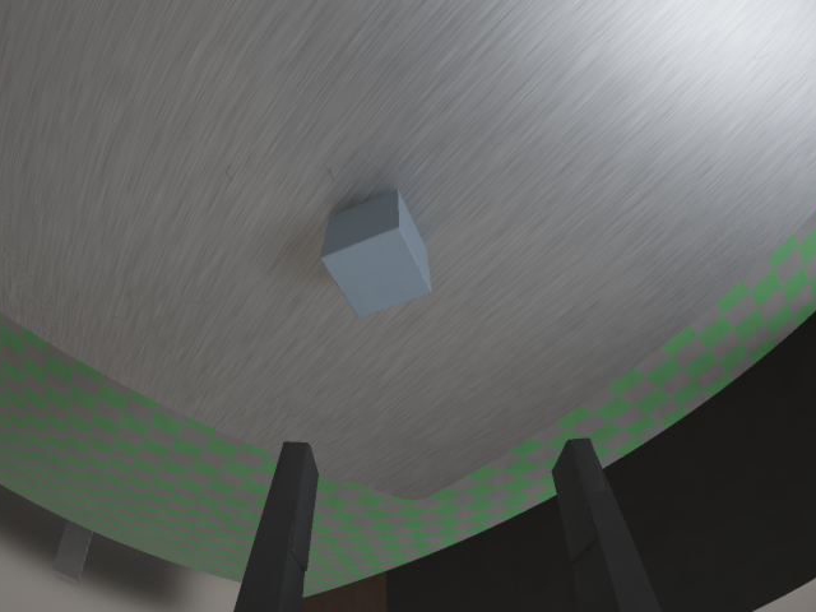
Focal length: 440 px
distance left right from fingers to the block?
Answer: Left: 0.020 m.
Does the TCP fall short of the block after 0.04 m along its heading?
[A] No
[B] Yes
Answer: [B] Yes
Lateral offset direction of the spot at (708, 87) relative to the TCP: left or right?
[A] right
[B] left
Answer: [A] right
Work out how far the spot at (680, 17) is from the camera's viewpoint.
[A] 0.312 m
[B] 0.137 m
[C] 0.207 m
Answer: [B] 0.137 m
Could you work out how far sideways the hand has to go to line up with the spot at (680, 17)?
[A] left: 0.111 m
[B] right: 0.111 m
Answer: [B] right: 0.111 m
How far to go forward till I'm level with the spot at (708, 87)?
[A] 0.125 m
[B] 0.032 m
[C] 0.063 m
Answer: [A] 0.125 m
